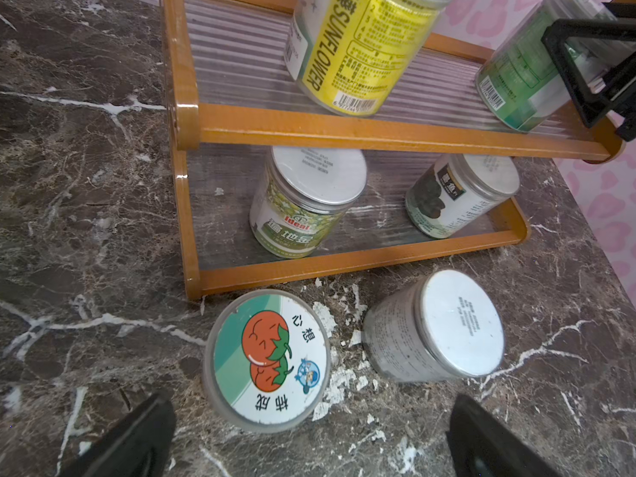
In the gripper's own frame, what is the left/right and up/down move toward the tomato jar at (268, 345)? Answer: 3 centimeters left, 5 centimeters down
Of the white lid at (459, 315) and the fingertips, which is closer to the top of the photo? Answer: the white lid at (459, 315)
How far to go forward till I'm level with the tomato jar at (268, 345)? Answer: 8 centimeters
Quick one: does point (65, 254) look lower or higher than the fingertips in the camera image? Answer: higher
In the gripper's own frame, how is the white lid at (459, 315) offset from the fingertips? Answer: 13 centimeters right, 7 centimeters down, 13 centimeters forward
